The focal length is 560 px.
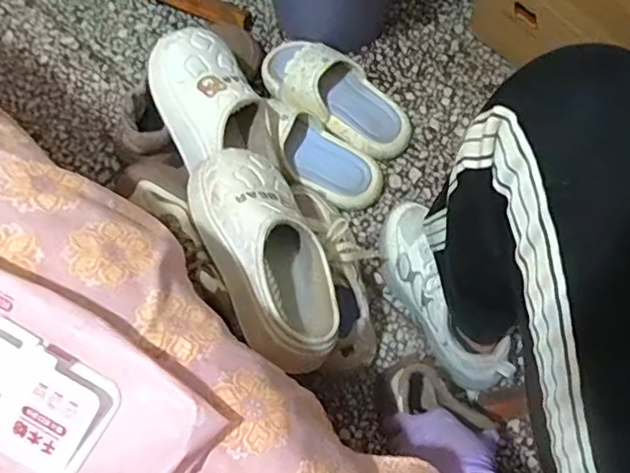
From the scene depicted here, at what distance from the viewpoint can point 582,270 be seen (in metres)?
0.387

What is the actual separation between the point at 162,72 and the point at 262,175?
218 mm

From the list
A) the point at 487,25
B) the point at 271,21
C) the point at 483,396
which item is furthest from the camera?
the point at 271,21

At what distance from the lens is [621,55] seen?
0.365 metres

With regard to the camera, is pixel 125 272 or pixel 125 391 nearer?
pixel 125 391

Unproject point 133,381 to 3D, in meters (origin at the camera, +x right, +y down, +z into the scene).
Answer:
(-0.104, 0.085, 0.332)

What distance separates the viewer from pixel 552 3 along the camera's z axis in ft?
2.407

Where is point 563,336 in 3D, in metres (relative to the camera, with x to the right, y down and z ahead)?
(0.167, 0.067, 0.355)

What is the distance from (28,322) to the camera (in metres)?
0.345

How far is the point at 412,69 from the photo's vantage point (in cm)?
89.2

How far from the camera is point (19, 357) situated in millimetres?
324

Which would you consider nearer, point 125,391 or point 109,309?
point 125,391

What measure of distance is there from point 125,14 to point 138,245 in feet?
2.204

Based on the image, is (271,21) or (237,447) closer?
(237,447)

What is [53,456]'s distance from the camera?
319 millimetres

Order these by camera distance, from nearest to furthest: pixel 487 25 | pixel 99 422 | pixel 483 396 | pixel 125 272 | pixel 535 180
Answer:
pixel 99 422
pixel 535 180
pixel 125 272
pixel 483 396
pixel 487 25

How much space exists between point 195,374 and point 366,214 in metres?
0.495

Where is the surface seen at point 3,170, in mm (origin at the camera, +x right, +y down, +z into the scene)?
(-215, -45, 419)

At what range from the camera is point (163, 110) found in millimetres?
729

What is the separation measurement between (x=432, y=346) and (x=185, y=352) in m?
0.435

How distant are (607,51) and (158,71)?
1.802ft

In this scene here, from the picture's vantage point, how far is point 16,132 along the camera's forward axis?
18.23 inches

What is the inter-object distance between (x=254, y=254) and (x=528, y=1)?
1.748ft
